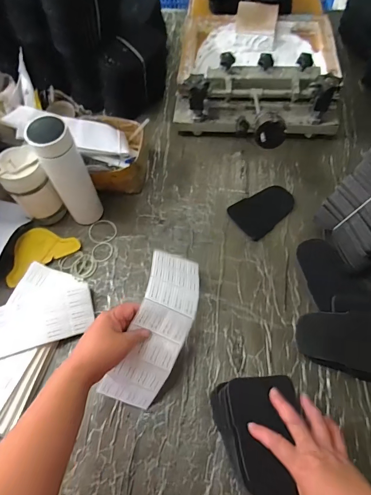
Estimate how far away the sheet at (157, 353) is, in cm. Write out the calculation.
Endpoints: (185, 258), (125, 403)
Actual span ≈ 24.5 cm
Span in pixels = √((185 − 125)² + (403 − 258)²) = 157 px
Focal length ≈ 330 px
Distance from the camera = focal length × actual span / span in pixels = 330 × 24.5 / 157 = 51.5 cm
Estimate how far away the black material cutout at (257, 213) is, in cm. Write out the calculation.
Endpoints: (239, 229), (284, 188)
Actual span ≈ 12.3 cm
Span in pixels = √((284 − 239)² + (229 − 188)²) = 61 px
Distance from the camera = focal length × actual span / span in pixels = 330 × 12.3 / 61 = 66.5 cm
